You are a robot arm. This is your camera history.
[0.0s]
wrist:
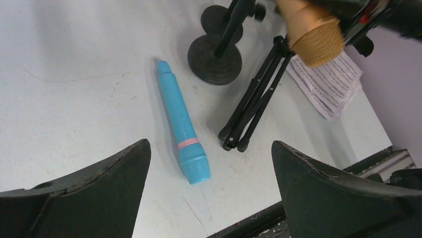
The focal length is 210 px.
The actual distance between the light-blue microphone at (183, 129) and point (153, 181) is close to 96 mm.
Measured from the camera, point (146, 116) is 373 mm away.
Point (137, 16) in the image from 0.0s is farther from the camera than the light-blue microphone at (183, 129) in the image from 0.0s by 84 mm.
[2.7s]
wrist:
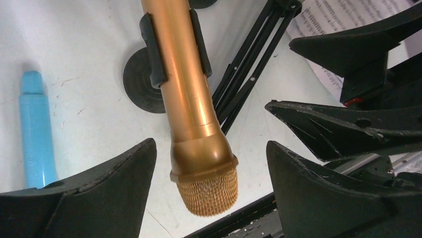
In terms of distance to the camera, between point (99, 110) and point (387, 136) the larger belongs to point (99, 110).
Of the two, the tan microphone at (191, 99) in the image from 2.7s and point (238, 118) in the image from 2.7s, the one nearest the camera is the tan microphone at (191, 99) in the image from 2.7s.
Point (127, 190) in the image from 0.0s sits 110 mm from the camera.
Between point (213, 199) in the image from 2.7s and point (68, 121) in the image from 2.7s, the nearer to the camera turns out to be point (213, 199) in the image from 2.7s.
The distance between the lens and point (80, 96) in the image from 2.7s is 327 mm.
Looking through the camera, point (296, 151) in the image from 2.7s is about 436 mm away.
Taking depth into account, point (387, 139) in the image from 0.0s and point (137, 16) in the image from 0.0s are 795 mm apart.
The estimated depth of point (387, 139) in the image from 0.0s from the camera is 667 mm.
